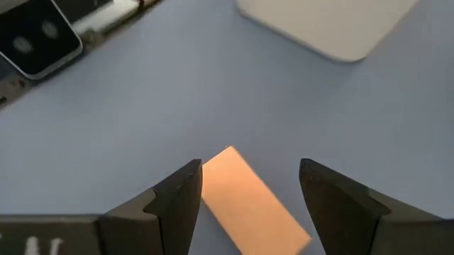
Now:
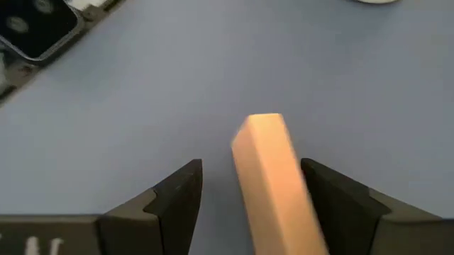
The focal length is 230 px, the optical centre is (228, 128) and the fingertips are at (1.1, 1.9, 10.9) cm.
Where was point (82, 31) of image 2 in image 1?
[81, 53]
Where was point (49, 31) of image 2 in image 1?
[50, 52]
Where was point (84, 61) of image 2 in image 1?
[80, 82]
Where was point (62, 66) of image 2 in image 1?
[58, 82]
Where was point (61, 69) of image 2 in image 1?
[57, 85]
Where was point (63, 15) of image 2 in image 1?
[66, 39]
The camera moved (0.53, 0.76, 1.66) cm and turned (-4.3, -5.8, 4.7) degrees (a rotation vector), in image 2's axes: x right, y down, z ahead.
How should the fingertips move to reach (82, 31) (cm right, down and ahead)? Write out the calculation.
In image 1: (81, 53)
Lens distortion: small
Without the rotation = (81, 53) rotated by (4.3, 5.8, -4.7) degrees = (103, 50)
Disparity in x = 103 - 82 = 21 px
Pixels from centre = 103 - 228 = -125 px
Depth = (focal length * move right - pixels from centre * move ahead) / disparity = (230 * 0.53 - (-125) * 1.66) / 21 = (121.9 - (-207.5)) / 21 = 329.4 / 21 = 15.7 cm
Right of the camera: about -10.1 cm
Down from the camera: about -6.7 cm
From the fingertips = (right, down, depth) - fingertips = (-10.1, -6.7, 15.7) - (1.1, 1.9, 10.9) = (-11.2, -8.6, 4.8) cm
Between the fingers? no
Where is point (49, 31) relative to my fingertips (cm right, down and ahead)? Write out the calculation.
In image 1: (50, 52)
Lens distortion: small
Without the rotation = (50, 52) rotated by (4.3, 5.8, -4.7) degrees = (75, 52)
Disparity in x = 75 - 49 = 26 px
Pixels from centre = 75 - 228 = -153 px
Depth = (focal length * move right - pixels from centre * move ahead) / disparity = (230 * 0.53 - (-153) * 1.66) / 26 = (121.9 - (-253.98)) / 26 = 375.88 / 26 = 14.5 cm
Right of the camera = (x - centre x) * depth / focal length = (49 - 228) * 14.5 / 230 = -11.3 cm
Down from the camera = (y - centre y) * depth / focal length = (31 - 128) * 14.5 / 230 = -6.1 cm
From the fingertips = (right, down, depth) - fingertips = (-11.3, -6.1, 14.5) - (1.1, 1.9, 10.9) = (-12.4, -8.0, 3.6) cm
Between the fingers? no
